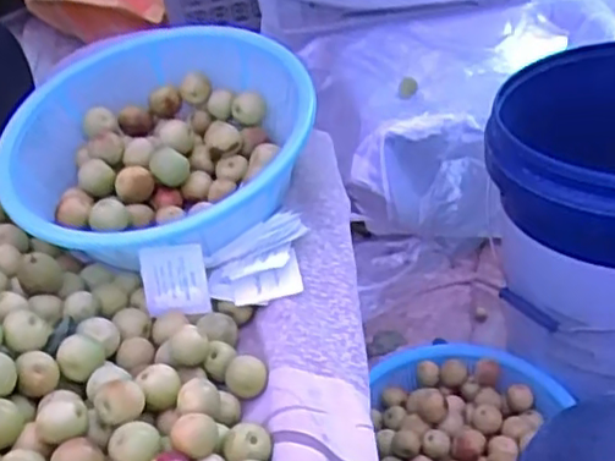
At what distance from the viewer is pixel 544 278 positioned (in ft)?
2.732

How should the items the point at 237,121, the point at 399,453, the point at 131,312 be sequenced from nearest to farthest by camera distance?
the point at 131,312, the point at 237,121, the point at 399,453

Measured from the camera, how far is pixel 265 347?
57.3 centimetres

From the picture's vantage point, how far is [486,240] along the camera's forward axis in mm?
1277

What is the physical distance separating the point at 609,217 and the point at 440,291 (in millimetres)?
523

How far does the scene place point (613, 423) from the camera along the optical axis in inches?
15.98

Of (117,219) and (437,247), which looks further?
(437,247)

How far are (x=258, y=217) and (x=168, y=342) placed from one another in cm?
13.6

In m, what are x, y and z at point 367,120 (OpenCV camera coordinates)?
(0.091, -0.167, 1.190)

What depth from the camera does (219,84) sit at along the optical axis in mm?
780

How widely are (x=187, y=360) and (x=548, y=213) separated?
0.399 m

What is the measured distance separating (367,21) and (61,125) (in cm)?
77.7

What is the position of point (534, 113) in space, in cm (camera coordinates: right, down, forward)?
(30.0, -15.4, 102.7)

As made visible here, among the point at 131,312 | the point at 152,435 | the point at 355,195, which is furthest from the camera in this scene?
the point at 355,195

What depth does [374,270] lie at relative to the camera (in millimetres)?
1208

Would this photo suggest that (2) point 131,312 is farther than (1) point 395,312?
No

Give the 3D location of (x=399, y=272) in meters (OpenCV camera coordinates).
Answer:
(0.144, 0.066, 1.218)

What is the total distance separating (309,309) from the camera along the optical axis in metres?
0.599

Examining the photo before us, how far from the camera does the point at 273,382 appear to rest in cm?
54.4

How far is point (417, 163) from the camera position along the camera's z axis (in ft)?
3.787

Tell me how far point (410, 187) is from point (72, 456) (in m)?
0.770

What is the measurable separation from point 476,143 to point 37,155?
27.54 inches

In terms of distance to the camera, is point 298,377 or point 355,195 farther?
point 355,195
